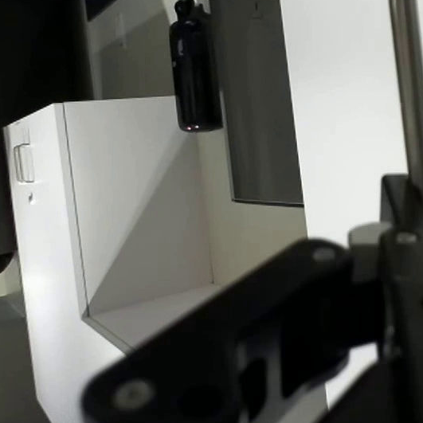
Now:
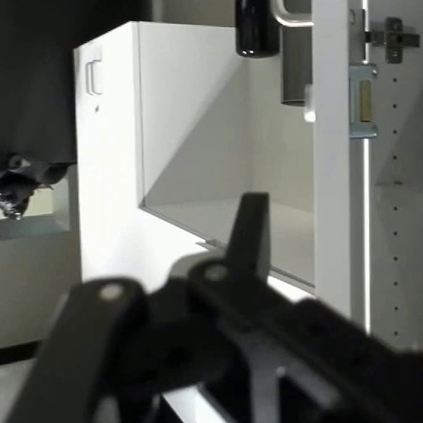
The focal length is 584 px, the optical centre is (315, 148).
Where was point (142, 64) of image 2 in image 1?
[72, 149]
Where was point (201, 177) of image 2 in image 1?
[154, 270]
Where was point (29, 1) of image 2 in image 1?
out of view
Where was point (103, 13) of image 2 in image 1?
[38, 79]
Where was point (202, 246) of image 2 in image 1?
hidden
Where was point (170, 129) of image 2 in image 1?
[113, 221]
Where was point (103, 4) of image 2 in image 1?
[32, 73]
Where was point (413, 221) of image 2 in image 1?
hidden
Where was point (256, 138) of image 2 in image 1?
[214, 218]
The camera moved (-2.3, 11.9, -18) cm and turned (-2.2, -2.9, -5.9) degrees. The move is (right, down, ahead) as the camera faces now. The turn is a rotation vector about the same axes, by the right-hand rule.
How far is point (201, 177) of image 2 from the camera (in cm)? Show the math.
Match in image 1: (154, 270)
Lens distortion: small
With the camera's turn undone = (154, 270) rotated by (2.2, 2.9, 5.9) degrees = (176, 230)
Disparity in y = 230 - 177 = 53 px
Pixels from centre = 230 - 148 = 82 px
Depth = (focal length × move down - pixels from centre × move ahead) / disparity = (584 × 11.9 - 82 × (-18)) / 53 = (6949.6 - (-1476)) / 53 = 8425.6 / 53 = 159.0 cm
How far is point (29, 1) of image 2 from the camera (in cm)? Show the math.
Match in image 1: out of view, so can't triangulate
Depth ≈ 205.0 cm
